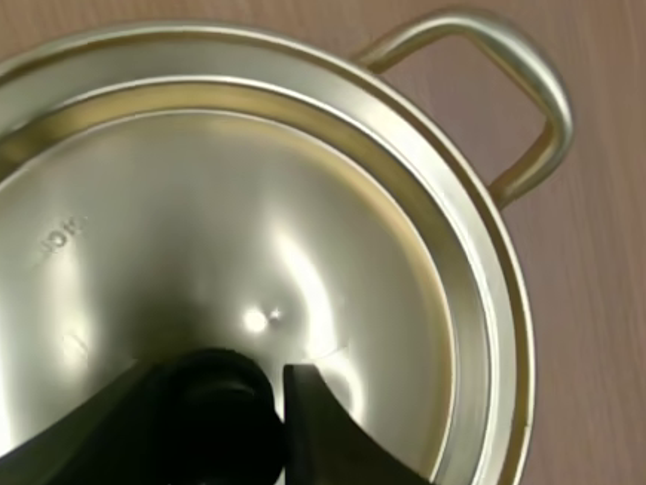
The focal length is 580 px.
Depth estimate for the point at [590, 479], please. Close to 25.5 cm.
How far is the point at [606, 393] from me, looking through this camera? Approximately 25.6 cm.
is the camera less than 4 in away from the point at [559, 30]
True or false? False
